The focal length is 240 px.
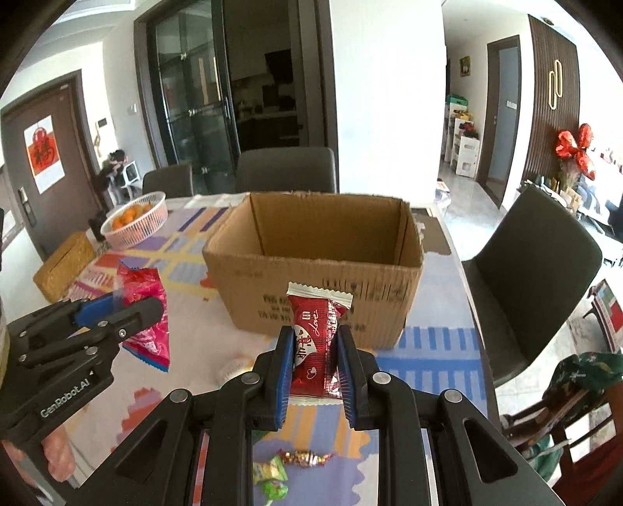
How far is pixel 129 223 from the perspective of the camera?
0.530 meters

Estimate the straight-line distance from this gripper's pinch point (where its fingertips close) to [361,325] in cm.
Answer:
14.8

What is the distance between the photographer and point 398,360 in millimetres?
286

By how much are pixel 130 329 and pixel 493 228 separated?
2503 mm

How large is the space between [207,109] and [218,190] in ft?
2.278

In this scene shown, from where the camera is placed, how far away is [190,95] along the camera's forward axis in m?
1.262

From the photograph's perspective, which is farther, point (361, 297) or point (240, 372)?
point (240, 372)

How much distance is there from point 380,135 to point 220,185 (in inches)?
51.07

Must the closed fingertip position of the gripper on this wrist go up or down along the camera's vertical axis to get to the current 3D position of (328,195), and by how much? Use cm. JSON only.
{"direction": "up", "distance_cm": 13.6}

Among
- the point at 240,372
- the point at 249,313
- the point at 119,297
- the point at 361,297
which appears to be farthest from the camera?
the point at 249,313

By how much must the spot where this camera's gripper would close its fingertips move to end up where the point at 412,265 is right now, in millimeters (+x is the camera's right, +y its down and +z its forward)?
(104, -40, 115)

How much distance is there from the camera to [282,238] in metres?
0.384

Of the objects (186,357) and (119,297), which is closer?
(119,297)

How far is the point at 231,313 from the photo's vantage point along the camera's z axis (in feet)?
1.016

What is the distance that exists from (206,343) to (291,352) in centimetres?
28.0

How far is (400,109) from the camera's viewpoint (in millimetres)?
1019

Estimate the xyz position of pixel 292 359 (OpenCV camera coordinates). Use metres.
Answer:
(-0.010, 0.042, 0.104)

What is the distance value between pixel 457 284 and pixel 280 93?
365.3cm

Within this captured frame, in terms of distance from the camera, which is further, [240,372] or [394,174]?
[394,174]

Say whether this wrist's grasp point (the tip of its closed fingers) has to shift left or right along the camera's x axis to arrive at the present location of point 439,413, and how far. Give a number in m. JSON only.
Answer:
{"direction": "right", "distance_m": 0.041}

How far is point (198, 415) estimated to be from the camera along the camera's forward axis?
62 mm

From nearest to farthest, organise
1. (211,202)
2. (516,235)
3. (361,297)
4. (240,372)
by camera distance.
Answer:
(361,297) → (240,372) → (516,235) → (211,202)

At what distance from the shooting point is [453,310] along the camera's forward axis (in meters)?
0.334

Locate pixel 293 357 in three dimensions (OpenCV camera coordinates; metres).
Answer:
(-0.010, 0.043, 0.109)

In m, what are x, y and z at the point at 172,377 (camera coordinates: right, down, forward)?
(-0.206, 0.159, 0.276)

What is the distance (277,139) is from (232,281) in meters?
3.458

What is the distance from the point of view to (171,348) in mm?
313
